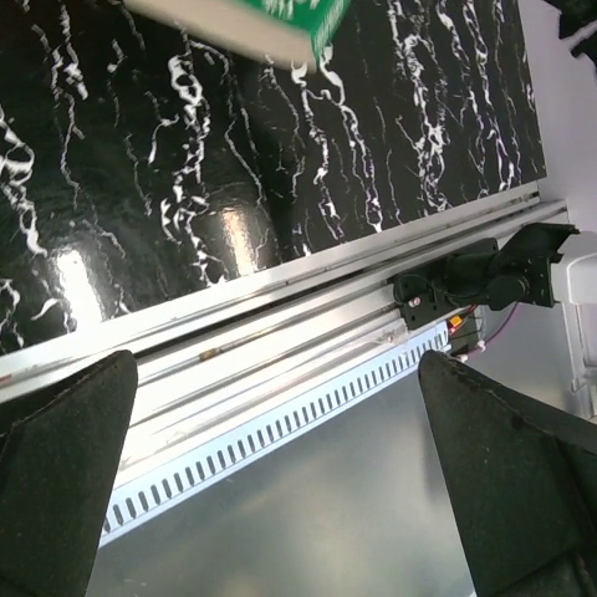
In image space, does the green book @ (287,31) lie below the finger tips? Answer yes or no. no
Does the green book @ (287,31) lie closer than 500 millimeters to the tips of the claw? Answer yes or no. yes
